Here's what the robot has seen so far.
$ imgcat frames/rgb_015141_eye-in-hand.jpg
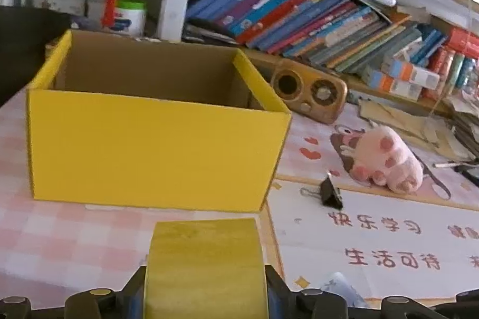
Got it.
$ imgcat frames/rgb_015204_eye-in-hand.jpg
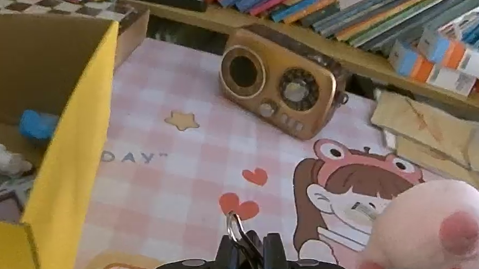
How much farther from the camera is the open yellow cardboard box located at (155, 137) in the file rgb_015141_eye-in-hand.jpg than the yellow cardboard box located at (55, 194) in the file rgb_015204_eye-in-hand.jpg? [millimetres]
162
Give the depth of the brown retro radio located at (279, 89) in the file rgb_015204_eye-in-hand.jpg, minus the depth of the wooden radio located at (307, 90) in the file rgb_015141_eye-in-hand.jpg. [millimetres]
-223
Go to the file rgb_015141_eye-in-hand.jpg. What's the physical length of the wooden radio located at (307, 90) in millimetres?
136
